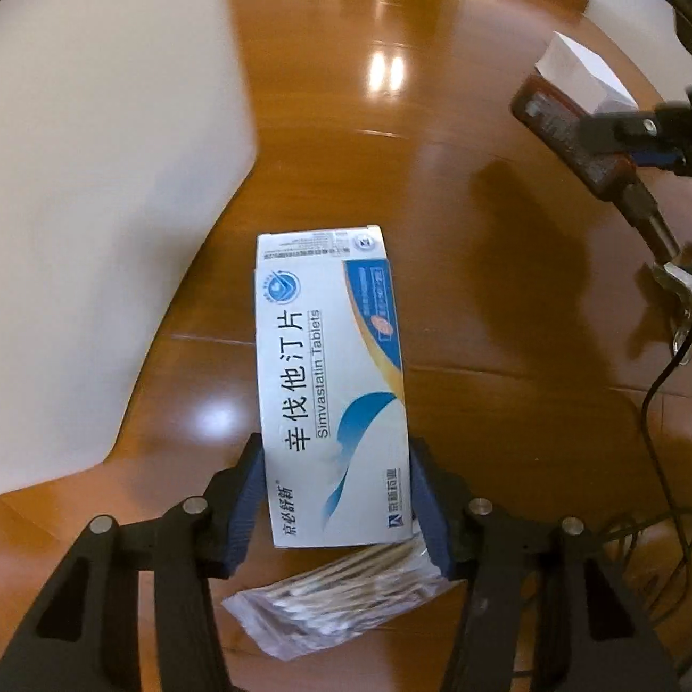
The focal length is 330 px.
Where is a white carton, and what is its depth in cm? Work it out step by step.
Position in the image: (328, 352)
Edge pixels: (259, 394), (402, 382)
Span in the image = sqrt((402 - 259)^2 + (394 - 382)^2) = 144 px
Physical span ≈ 5.6 cm
Depth = focal length * physical span / span in the image = 330 * 5.6 / 144 = 12.8 cm
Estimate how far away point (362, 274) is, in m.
0.133
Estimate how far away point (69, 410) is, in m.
0.099
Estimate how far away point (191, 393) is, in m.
0.138
